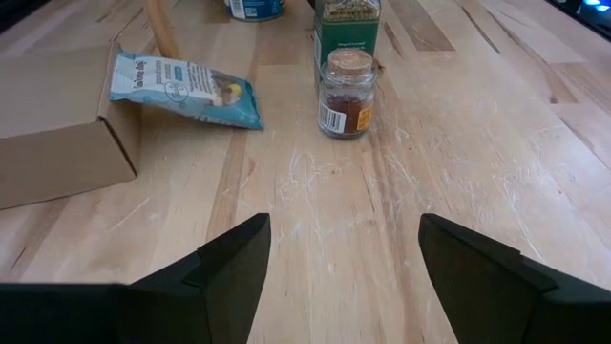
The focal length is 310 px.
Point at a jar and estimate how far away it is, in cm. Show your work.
Pixel: (347, 92)
Edge pixels: (343, 138), (350, 48)
Apparent span = sqrt((350 - 343)**2 + (138 - 48)**2) = 90 px
Real span ~ 6.4 cm
Distance = focal length * real span / apparent span = 310 * 6.4 / 90 = 22.0 cm
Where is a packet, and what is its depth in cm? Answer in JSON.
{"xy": [170, 84], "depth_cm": 21.5}
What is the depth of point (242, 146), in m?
0.239
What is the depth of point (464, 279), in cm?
7.8
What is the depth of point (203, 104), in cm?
22.4
